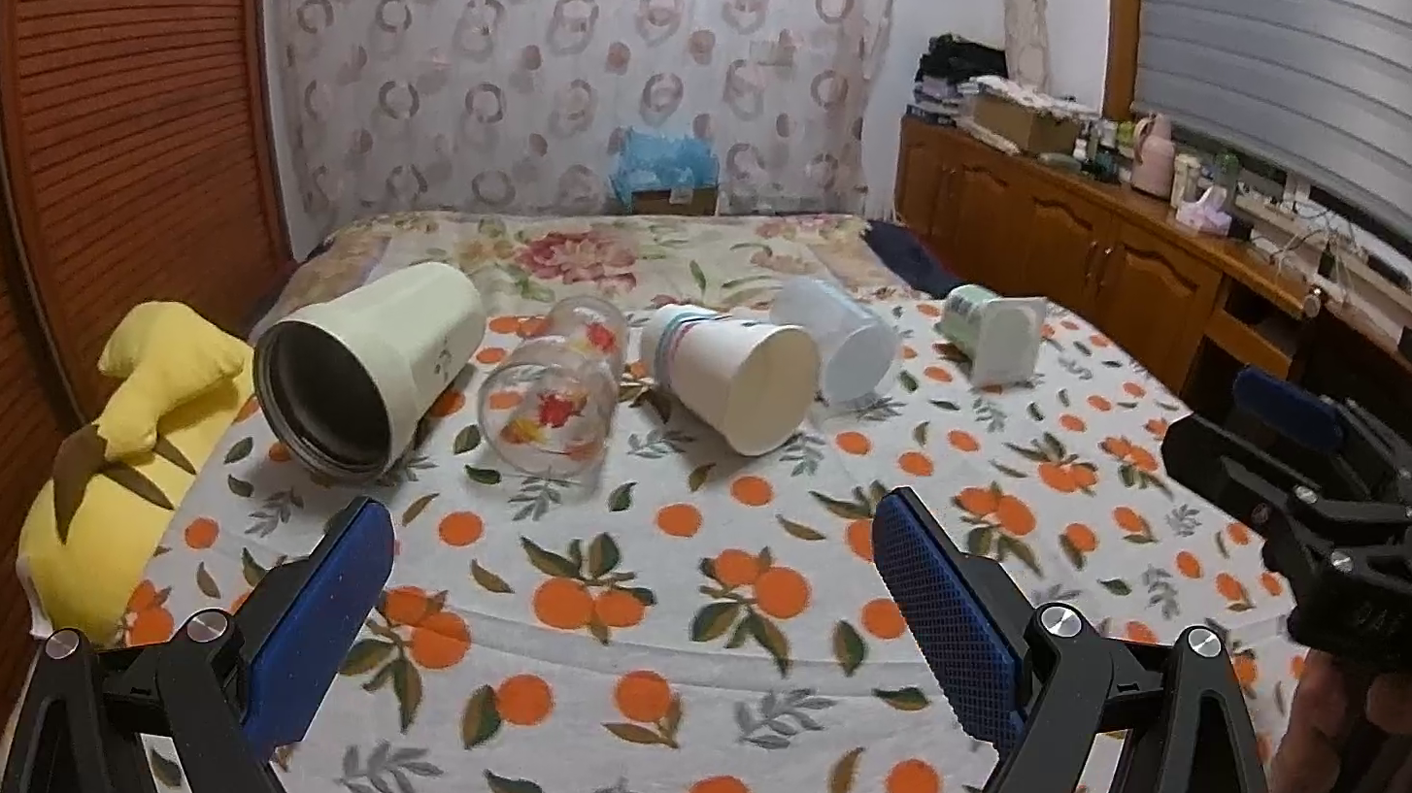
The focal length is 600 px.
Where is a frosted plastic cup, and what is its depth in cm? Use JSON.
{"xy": [858, 346], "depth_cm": 32.9}
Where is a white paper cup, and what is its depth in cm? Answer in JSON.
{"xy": [745, 373], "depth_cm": 27.7}
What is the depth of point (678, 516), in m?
0.268
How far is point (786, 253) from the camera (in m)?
1.362
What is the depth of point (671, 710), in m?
0.179
